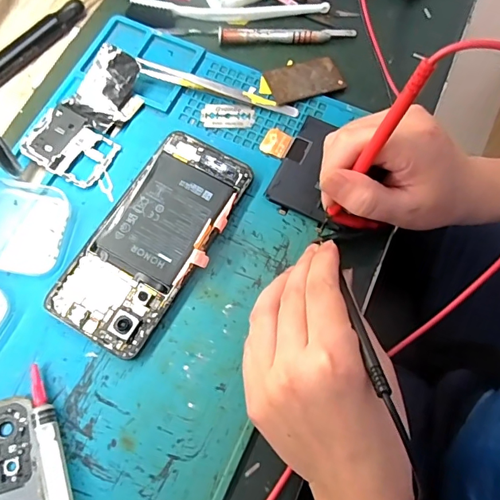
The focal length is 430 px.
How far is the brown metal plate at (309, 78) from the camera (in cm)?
35.1
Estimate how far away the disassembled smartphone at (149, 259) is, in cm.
30.2
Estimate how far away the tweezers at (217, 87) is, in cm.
34.0
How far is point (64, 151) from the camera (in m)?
0.324
